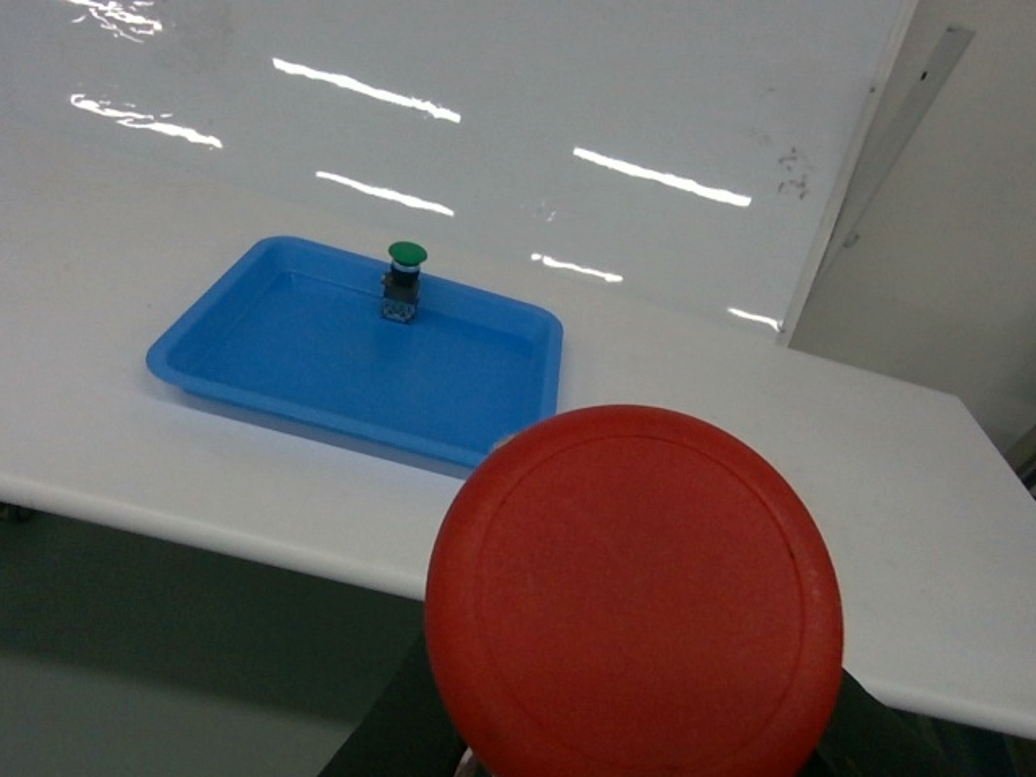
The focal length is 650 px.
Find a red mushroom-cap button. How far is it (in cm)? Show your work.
Pixel: (635, 596)
Edge pixels: (426, 590), (837, 590)
Span in the image = 837 - 426 = 411 px
Actual span ≈ 4.0 cm
Depth = focal length × actual span / span in the image = 650 × 4.0 / 411 = 6.3 cm
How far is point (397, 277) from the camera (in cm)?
63.8
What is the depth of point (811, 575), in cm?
6.5
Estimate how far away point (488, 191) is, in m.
0.814
